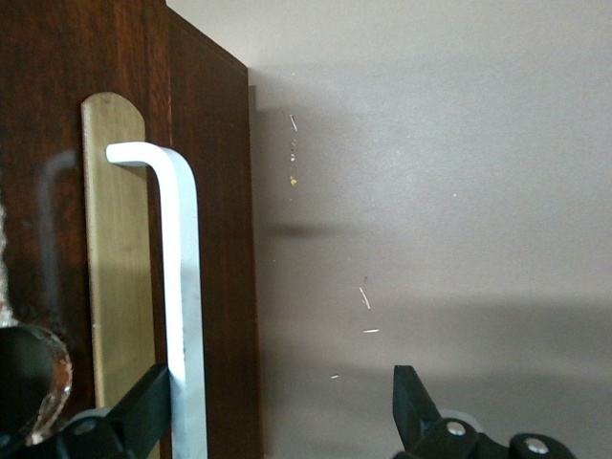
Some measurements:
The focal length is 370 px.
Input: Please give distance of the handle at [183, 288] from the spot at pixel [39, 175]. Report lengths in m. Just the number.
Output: 0.061
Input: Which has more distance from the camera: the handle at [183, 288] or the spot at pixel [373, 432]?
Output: spot at pixel [373, 432]
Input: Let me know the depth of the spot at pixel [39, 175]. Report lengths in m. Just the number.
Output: 0.124
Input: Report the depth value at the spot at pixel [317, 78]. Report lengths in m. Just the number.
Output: 0.273
